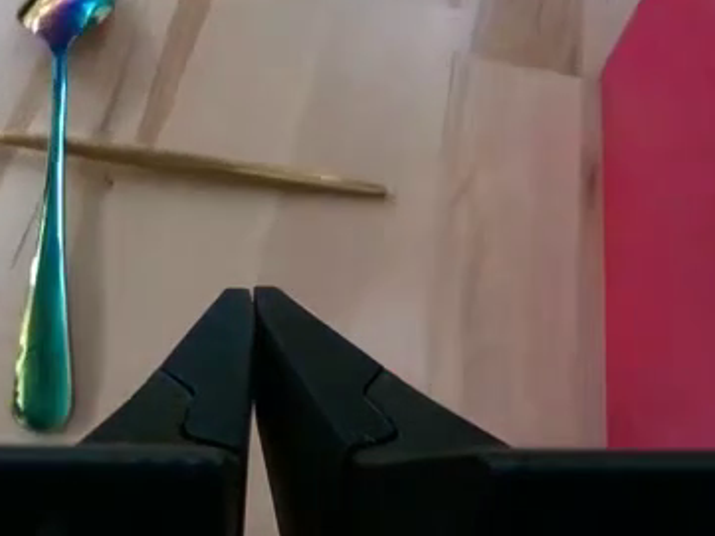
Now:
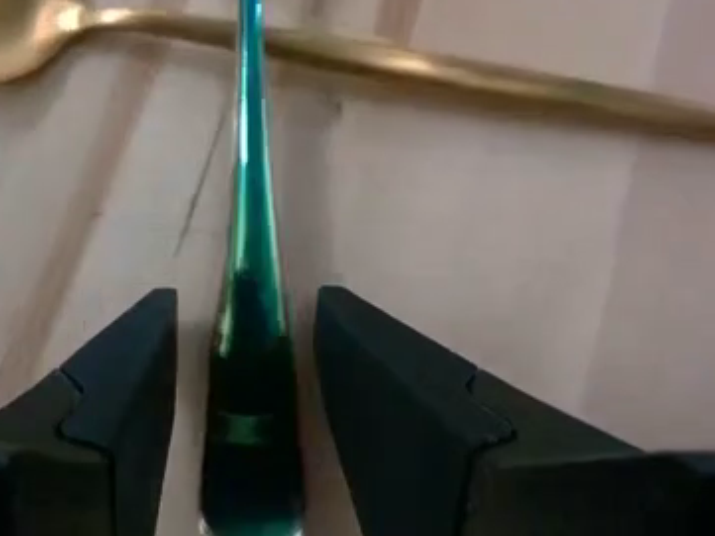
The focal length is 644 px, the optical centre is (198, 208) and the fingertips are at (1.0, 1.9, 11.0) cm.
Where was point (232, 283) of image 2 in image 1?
[33, 290]
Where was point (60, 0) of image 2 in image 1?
out of view
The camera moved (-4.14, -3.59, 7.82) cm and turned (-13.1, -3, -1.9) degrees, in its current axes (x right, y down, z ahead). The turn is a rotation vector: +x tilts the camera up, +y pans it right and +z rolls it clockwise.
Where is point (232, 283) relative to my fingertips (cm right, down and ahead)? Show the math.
Same point in image 1: (33, 290)
Lens distortion: small
Corrected for the turn = (33, 290) rotated by (13.1, 3, 1.9) degrees = (69, 137)
Disparity in x = 69 - 232 = -163 px
Pixels from centre = 69 - 198 = -129 px
Depth = (focal length * move right - pixels from centre * move ahead) / disparity = (644 * (-4.14) - (-129) * 7.82) / (-163) = (-2666.16 - (-1008.78)) / (-163) = -1657.38 / (-163) = 10.2 cm
Right of the camera = (x - centre x) * depth / focal length = (232 - 198) * 10.2 / 644 = 0.5 cm
Down from the camera = (y - centre y) * depth / focal length = (283 - 208) * 10.2 / 644 = 1.2 cm
From the fingertips = (right, down, depth) - fingertips = (0.5, 1.2, 10.2) - (1.0, 1.9, 11.0) = (-0.5, -0.7, -0.8) cm
Would the fingertips close on that exact spot? yes
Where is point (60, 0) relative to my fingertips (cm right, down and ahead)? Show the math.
Same point in image 1: out of view, so can't triangulate
Depth by eye ~ 12.4 cm
Right of the camera = (x - centre x) * depth / focal length = (60 - 198) * 12.4 / 644 = -2.7 cm
Down from the camera = (y - centre y) * depth / focal length = (0 - 208) * 12.4 / 644 = -4.0 cm
From the fingertips = (right, down, depth) - fingertips = (-2.7, -4.0, 12.4) - (1.0, 1.9, 11.0) = (-3.7, -5.9, 1.4) cm
Would the fingertips close on that exact spot? no
